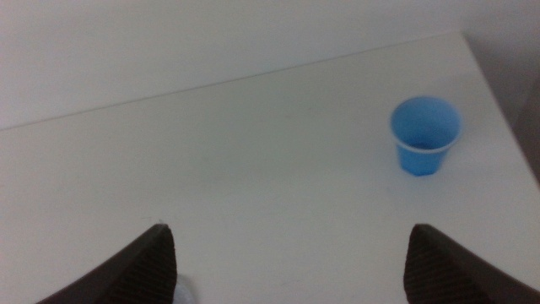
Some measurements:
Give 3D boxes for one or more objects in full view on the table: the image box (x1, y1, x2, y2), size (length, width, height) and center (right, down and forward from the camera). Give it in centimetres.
- blue plastic cup: [391, 96, 462, 176]; [6.6, 6.2, 7.3]; [16.7, -1.0, 42.2] cm

